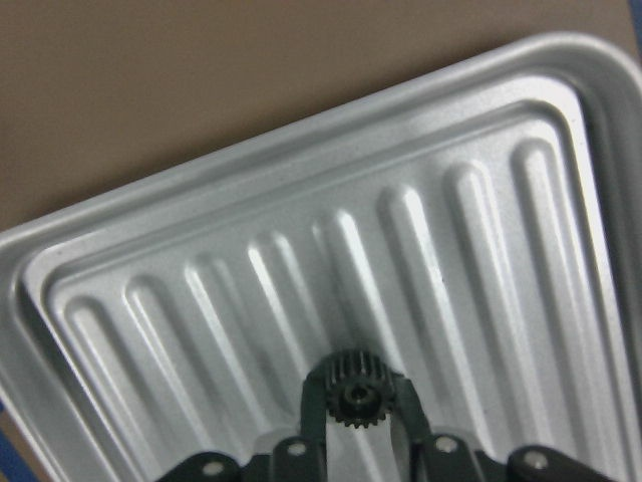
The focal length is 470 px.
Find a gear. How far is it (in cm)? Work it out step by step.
Pixel: (359, 387)
Edges: (356, 349), (363, 426)
Span in pixels = sqrt((363 - 356)^2 + (426 - 349)^2) = 77 px
True span ≈ 2.3 cm
Depth = focal length * true span / span in pixels = 470 * 2.3 / 77 = 14.0 cm
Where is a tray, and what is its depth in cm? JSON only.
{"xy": [444, 223], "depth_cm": 14.5}
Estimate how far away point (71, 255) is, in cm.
14.2
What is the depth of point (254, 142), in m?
0.133
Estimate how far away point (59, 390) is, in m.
0.154
